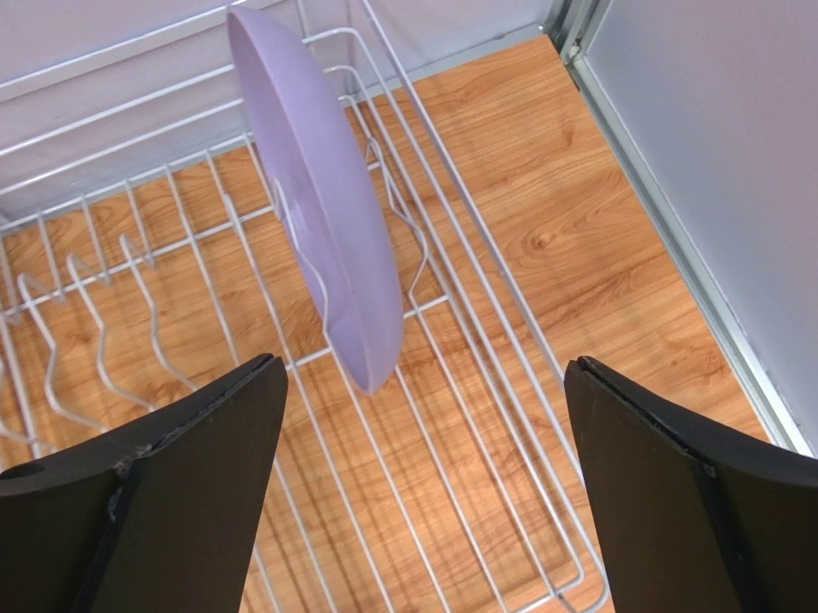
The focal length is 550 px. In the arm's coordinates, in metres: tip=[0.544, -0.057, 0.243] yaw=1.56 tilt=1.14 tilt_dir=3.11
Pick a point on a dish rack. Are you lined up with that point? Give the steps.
Dish rack: pixel (121, 292)
Going straight down, the gripper lands at: (411, 416)
Error right in the image ≈ -0.197 m
Error up in the image ≈ 0.081 m
Image right, in the arm's axes = (cos(yaw), sin(yaw)) = (cos(1.56), sin(1.56)) = (0.011, 1.000)
Image up, in the arm's axes = (-sin(yaw), cos(yaw)) = (-1.000, 0.011)
Move = error right × image right + error up × image up = -0.197 × (0.011, 1.000) + 0.081 × (-1.000, 0.011) = (-0.083, -0.196) m
Goal = tip + move = (0.544, -0.057) + (-0.083, -0.196) = (0.461, -0.253) m
Length of the move = √((-0.083)² + (-0.196)²) = 0.213 m
Lined up (within 0.02 m)? 0.213 ≥ 0.02, so no
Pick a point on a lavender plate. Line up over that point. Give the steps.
Lavender plate: pixel (311, 156)
Going straight down, the gripper lands at: (411, 416)
Error right in the image ≈ -0.038 m
Error up in the image ≈ 0.078 m
Image right, in the arm's axes = (cos(yaw), sin(yaw)) = (cos(1.56), sin(1.56)) = (0.011, 1.000)
Image up, in the arm's axes = (-sin(yaw), cos(yaw)) = (-1.000, 0.011)
Move = error right × image right + error up × image up = -0.038 × (0.011, 1.000) + 0.078 × (-1.000, 0.011) = (-0.078, -0.037) m
Goal = tip + move = (0.544, -0.057) + (-0.078, -0.037) = (0.466, -0.094) m
Length of the move = √((-0.078)² + (-0.037)²) = 0.086 m
Already lined up (within 0.02 m)? 0.086 ≥ 0.02, so no
